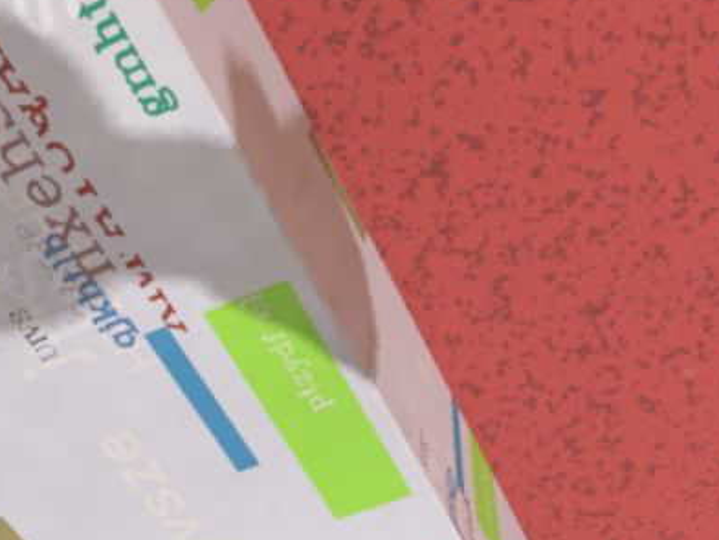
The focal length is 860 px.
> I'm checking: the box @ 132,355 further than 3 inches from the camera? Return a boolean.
True
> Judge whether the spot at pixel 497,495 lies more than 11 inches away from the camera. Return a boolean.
False
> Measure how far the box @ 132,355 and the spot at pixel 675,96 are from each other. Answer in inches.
4.5
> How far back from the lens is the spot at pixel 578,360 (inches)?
8.0
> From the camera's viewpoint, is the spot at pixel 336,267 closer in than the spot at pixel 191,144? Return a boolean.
False
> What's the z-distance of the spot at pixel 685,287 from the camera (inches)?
7.5
